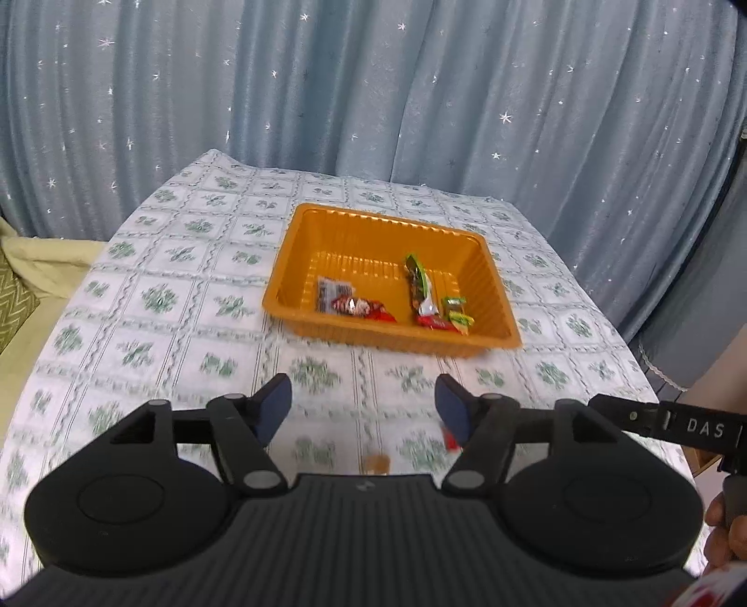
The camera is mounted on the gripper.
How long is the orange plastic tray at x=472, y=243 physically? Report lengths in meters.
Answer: End to end, the orange plastic tray at x=472, y=243 spans about 0.276 meters.
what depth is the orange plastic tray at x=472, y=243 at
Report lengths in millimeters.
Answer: The depth of the orange plastic tray at x=472, y=243 is 487 millimeters.
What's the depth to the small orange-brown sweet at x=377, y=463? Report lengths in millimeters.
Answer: The z-distance from the camera to the small orange-brown sweet at x=377, y=463 is 281 millimeters.
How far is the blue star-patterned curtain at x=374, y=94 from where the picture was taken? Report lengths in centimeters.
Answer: In this image, the depth of the blue star-patterned curtain at x=374, y=94 is roughly 65.0 centimeters.
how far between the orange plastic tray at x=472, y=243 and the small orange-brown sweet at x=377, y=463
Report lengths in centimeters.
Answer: The distance of the orange plastic tray at x=472, y=243 from the small orange-brown sweet at x=377, y=463 is about 33.7 centimeters.
